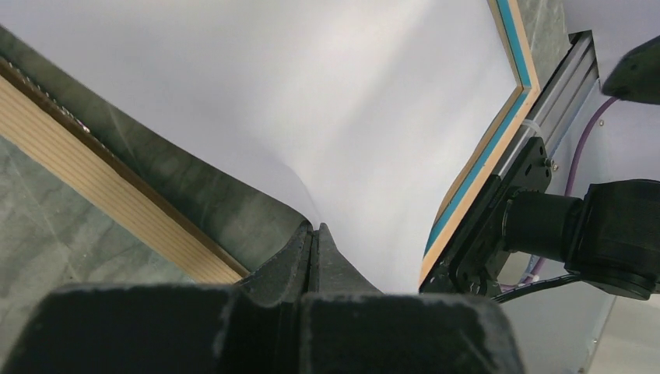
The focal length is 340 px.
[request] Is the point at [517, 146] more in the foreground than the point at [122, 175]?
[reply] No
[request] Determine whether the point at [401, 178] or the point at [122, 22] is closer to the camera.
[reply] The point at [122, 22]
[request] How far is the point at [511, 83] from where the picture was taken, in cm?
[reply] 34.0 cm
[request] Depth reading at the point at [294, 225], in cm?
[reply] 20.9 cm
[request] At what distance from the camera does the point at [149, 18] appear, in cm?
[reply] 14.7 cm
